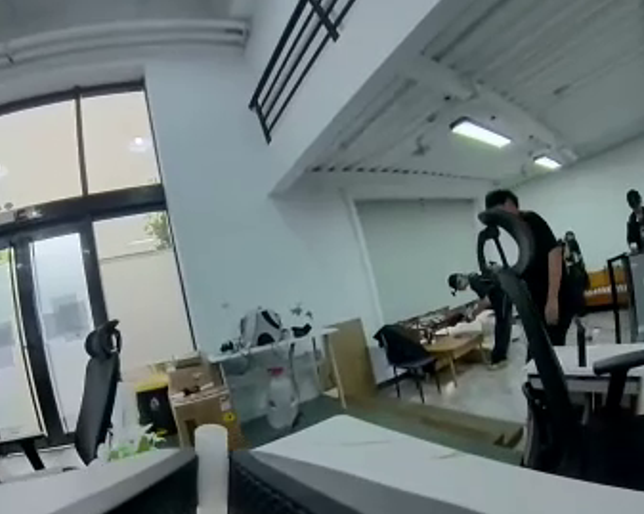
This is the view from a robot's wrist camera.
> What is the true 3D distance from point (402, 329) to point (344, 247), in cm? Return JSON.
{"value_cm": 116.1}
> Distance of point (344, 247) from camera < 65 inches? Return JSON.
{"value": false}
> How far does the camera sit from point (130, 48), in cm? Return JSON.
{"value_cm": 280.4}
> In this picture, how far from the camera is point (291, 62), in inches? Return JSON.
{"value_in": 108.4}
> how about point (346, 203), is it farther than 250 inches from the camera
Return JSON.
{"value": false}
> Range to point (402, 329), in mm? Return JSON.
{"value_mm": 3410}
